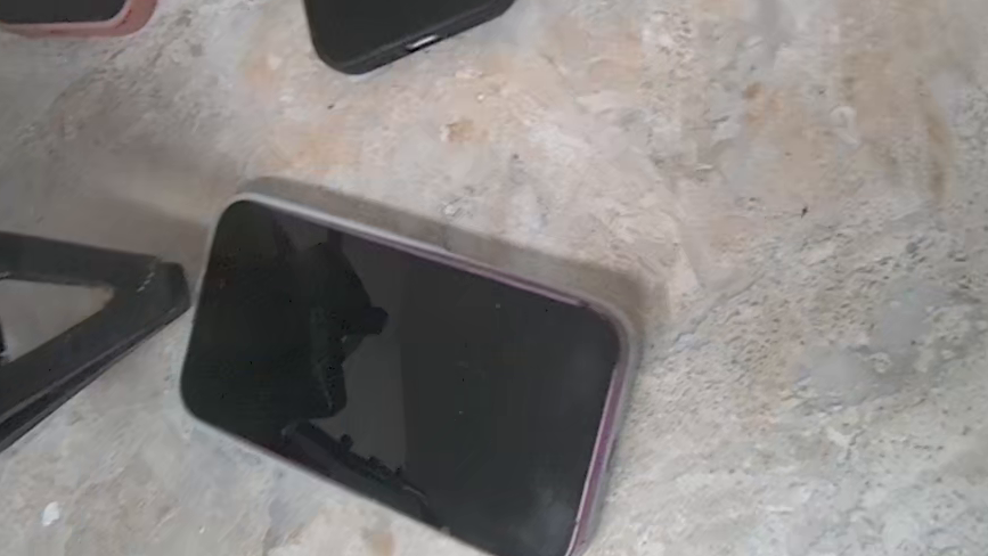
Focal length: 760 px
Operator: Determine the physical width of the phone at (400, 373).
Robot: 7.5cm
